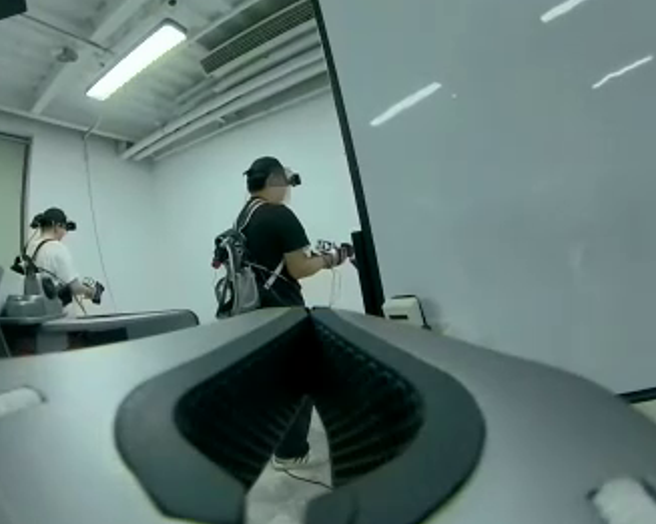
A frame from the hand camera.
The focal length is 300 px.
Input: depth of the point at column 161, row 262
Measure in feet. Number only.
Output: 12.5
Input: depth of the point at column 49, row 203
Measure in feet. Number only.
Output: 8.5
Input: depth of the point at column 392, row 316
Measure in feet. Number only.
Output: 1.6
Input: depth of the point at column 129, row 183
Measure in feet. Number only.
Output: 11.3
